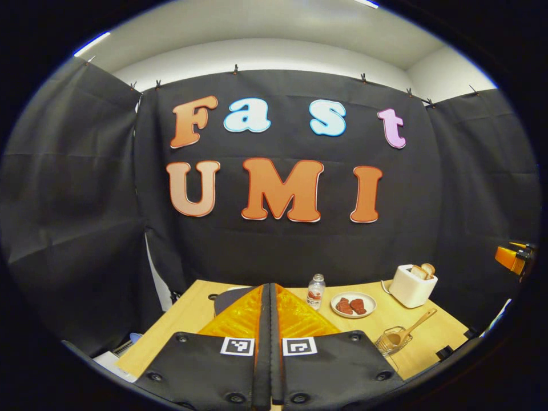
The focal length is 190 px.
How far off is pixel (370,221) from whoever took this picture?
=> 0.828 meters.
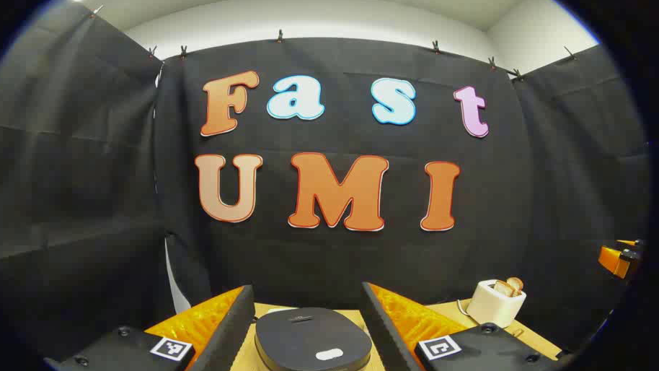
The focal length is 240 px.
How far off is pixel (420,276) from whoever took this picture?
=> 0.857 meters.
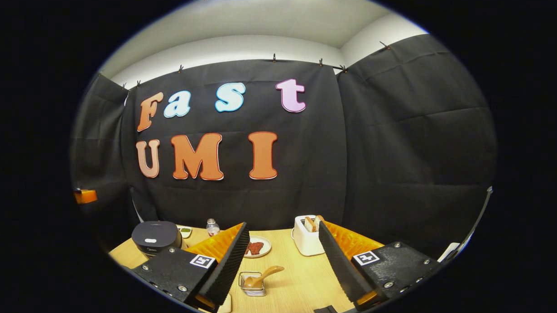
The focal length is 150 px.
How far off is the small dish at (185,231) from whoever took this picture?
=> 0.657 meters.
